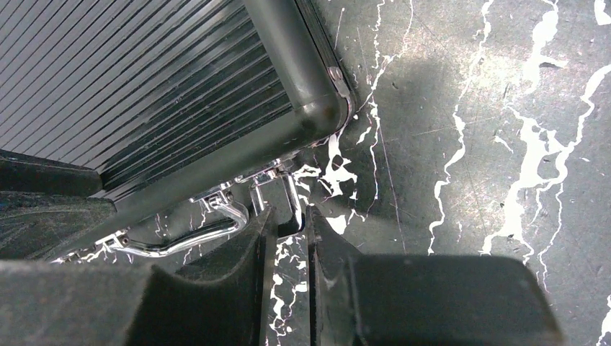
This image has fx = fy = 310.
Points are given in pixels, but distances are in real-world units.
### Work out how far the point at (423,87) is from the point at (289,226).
11.5 centimetres

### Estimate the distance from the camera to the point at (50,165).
14.0 centimetres

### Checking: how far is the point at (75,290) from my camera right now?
3.2 centimetres

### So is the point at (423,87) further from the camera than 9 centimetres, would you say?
Yes

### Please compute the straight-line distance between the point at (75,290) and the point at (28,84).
23.7 centimetres

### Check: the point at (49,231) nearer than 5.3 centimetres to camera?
No

